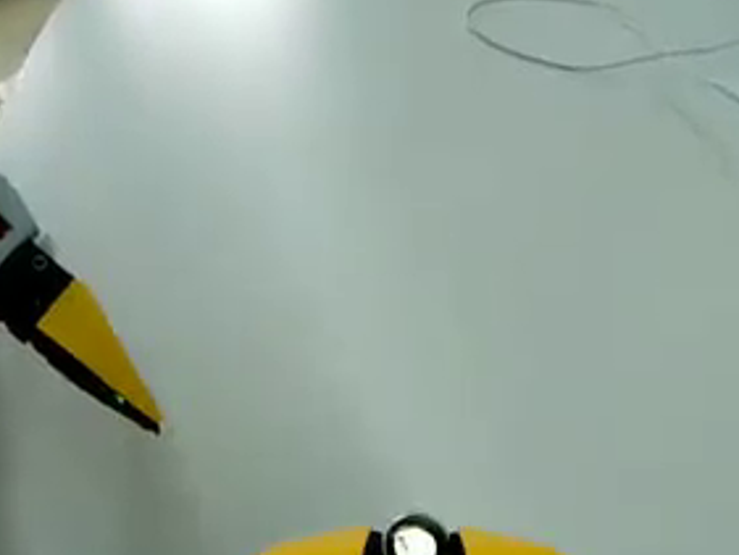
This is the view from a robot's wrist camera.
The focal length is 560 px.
Comparing the point at 603,122 with the point at 398,474, the nearer to the camera is the point at 398,474.
In the depth comparison of the point at 479,67 and the point at 635,403, the closer one is the point at 635,403.
The camera sees the point at 656,138 at a depth of 31.8 centimeters.
Relative to the camera, the point at 145,522 sits at a depth of 17.7 centimeters.
The range from the camera to the point at 69,245 is 26.7 centimeters.
